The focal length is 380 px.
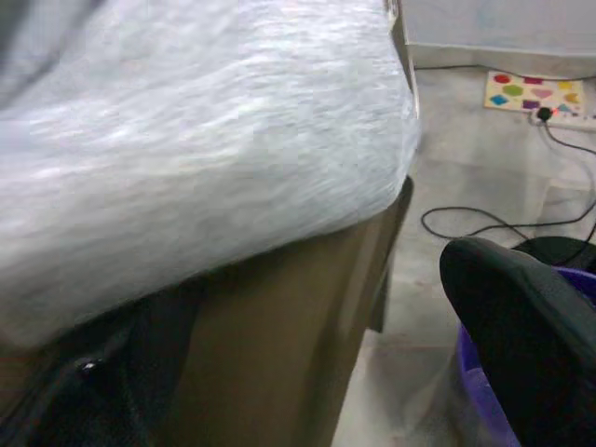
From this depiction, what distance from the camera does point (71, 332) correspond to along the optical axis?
6.1cm

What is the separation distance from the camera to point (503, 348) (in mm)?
76

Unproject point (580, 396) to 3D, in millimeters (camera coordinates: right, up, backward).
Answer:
(43, -27, -58)

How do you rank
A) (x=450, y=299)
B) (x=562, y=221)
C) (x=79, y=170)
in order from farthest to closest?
(x=562, y=221) > (x=450, y=299) > (x=79, y=170)

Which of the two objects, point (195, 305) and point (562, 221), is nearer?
point (195, 305)

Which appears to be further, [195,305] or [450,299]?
[450,299]

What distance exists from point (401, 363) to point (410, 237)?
290mm

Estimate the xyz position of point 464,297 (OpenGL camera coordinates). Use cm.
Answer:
(4.0, -1.8, -9.3)

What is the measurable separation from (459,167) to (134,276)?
3.328 ft

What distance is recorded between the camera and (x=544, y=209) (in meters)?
0.90

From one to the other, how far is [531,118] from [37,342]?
121.4cm

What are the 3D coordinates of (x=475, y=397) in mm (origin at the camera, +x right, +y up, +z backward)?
(209, -208, -447)

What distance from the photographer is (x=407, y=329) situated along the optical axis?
0.81 metres

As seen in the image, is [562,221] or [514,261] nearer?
[514,261]

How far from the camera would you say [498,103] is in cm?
106.0

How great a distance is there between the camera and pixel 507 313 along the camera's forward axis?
75mm

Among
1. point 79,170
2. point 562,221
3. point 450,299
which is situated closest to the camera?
point 79,170

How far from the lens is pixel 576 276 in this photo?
52.8 centimetres

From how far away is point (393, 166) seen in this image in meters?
0.11

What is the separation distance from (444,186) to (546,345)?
94.5 centimetres

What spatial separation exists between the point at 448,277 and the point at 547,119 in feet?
3.75

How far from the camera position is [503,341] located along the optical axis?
7.6 centimetres
